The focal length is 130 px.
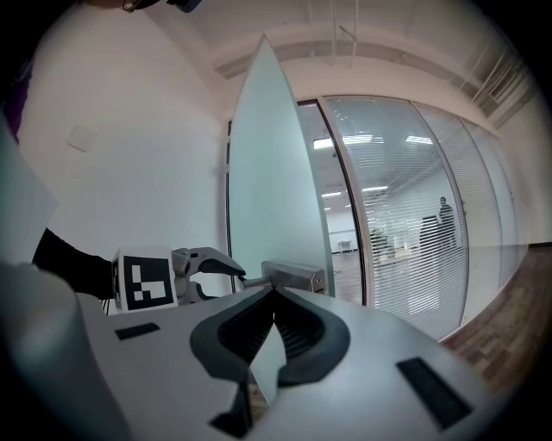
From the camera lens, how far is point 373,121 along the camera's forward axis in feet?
2.543

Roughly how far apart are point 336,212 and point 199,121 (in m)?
1.181

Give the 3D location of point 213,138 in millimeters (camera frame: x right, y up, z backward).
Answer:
(-518, 695, -913)

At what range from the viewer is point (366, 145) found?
77.1 centimetres

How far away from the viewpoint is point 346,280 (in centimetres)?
73.0

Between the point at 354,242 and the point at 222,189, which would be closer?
the point at 354,242

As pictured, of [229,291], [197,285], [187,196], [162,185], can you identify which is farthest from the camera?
[229,291]

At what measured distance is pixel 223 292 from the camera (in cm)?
82.6

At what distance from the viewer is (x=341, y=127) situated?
838 mm

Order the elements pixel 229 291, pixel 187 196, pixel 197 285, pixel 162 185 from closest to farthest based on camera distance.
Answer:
1. pixel 197 285
2. pixel 162 185
3. pixel 187 196
4. pixel 229 291

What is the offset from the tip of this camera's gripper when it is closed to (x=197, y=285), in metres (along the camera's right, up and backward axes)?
(-0.111, -0.042, -0.060)

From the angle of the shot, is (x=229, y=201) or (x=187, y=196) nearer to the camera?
(x=187, y=196)

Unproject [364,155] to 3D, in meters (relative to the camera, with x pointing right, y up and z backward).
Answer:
(0.631, 0.475, -0.769)

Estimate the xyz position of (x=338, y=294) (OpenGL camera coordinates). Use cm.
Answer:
(40.8, -47.3, -74.0)

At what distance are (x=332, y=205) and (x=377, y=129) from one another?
0.783 m

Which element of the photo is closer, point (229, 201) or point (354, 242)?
point (354, 242)

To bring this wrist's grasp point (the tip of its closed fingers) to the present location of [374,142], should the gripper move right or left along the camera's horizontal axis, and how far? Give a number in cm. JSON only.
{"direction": "right", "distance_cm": 75.5}

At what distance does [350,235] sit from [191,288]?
0.827 m

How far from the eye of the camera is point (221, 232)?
2.963ft

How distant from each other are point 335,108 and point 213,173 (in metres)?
1.175

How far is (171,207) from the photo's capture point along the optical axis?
1.800ft

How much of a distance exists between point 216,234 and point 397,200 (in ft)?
4.168

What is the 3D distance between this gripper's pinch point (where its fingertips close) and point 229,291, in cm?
98.0

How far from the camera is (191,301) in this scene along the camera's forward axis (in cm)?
15.2

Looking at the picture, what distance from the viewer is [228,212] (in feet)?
3.138

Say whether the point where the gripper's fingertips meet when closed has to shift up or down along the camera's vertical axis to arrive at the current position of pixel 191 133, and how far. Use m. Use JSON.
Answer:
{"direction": "up", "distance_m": 0.637}

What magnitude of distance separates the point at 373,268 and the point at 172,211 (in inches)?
45.28
